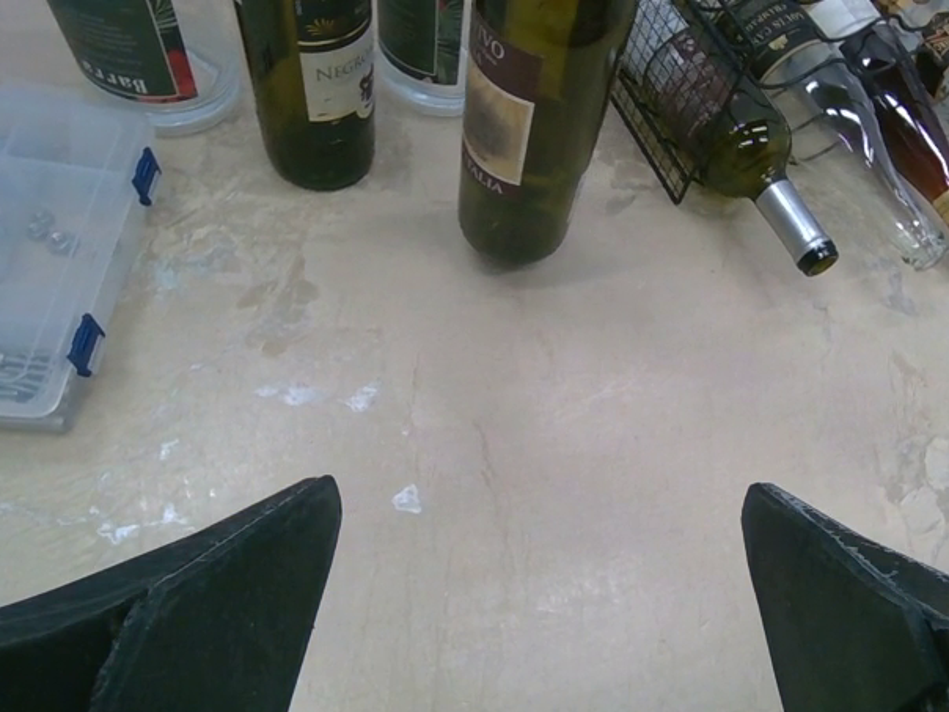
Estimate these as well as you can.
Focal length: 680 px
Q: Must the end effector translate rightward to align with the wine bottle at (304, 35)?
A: No.
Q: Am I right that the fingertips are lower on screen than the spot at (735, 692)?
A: No.
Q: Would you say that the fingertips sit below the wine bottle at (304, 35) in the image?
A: Yes.
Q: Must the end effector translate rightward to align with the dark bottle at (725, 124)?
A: Yes.
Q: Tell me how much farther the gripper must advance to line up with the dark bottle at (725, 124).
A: Approximately 38.8 centimeters.
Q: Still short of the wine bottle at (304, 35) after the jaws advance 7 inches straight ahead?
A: Yes.
